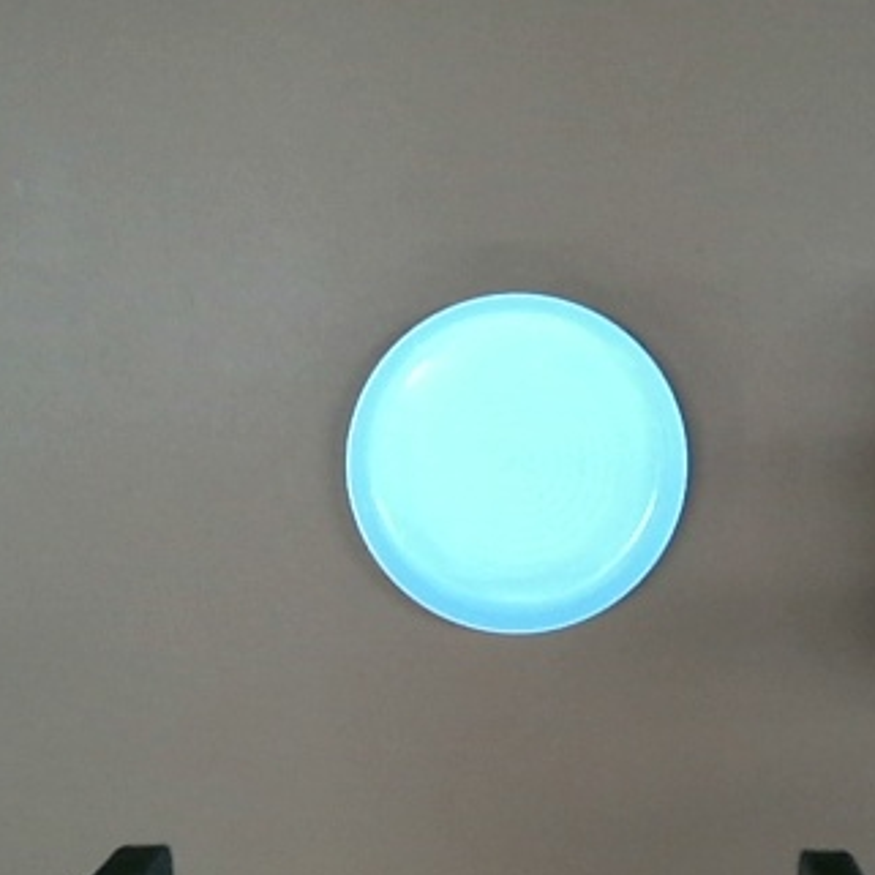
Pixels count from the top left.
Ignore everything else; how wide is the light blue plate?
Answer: 18.6 centimetres
